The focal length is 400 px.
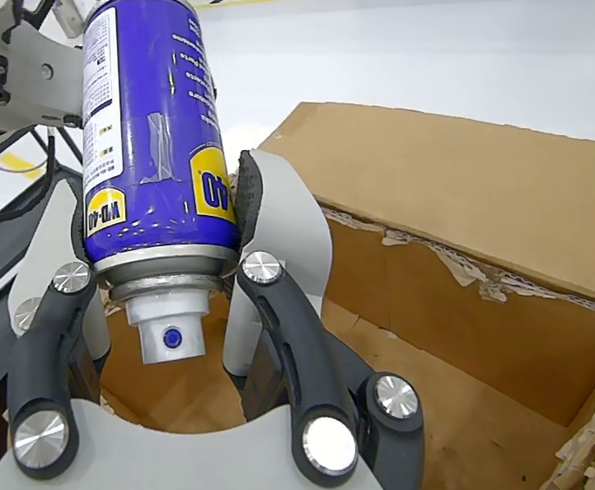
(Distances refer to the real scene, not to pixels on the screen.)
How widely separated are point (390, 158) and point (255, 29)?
2899 mm

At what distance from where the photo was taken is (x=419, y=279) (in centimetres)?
33.9

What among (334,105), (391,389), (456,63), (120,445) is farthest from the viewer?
(456,63)

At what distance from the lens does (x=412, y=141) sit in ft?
1.146

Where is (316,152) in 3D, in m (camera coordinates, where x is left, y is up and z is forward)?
(-0.016, 0.082, 0.374)

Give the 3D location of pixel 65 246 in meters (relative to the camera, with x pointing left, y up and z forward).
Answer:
(0.058, -0.002, 0.090)

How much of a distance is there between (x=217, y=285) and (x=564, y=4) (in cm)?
266.1

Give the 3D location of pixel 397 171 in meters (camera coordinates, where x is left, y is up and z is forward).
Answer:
(-0.077, 0.057, 0.336)

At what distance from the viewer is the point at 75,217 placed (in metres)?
0.096

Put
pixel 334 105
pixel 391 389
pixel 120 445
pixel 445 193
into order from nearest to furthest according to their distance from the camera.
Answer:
1. pixel 120 445
2. pixel 391 389
3. pixel 445 193
4. pixel 334 105

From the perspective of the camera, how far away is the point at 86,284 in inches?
3.22

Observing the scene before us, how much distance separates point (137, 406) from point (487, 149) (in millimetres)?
391

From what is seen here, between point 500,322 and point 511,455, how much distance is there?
11.6 centimetres

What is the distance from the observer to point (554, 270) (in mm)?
264

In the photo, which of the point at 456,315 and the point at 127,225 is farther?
the point at 456,315

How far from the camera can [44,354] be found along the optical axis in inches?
2.67

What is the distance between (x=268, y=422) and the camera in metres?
0.070

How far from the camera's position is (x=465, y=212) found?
30.0 centimetres

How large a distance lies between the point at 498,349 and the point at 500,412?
0.068m

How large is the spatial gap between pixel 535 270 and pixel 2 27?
31.4 cm

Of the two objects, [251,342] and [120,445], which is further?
[251,342]

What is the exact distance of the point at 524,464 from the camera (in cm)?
35.3

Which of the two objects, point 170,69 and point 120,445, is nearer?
point 120,445
